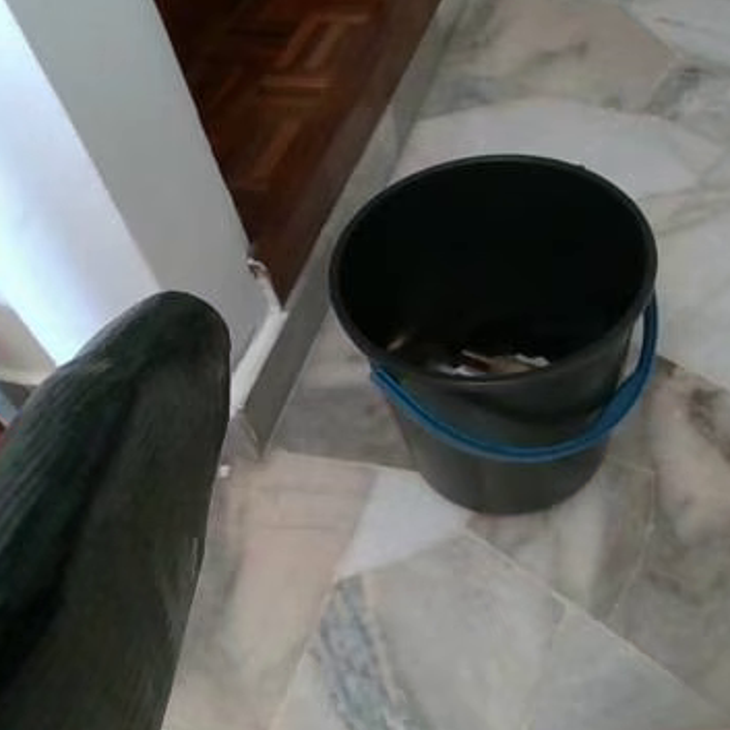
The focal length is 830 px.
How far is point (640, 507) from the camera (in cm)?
87.1
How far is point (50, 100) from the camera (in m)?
0.64
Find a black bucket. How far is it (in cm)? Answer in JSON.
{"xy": [505, 257], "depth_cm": 91.2}
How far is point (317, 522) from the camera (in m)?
0.91
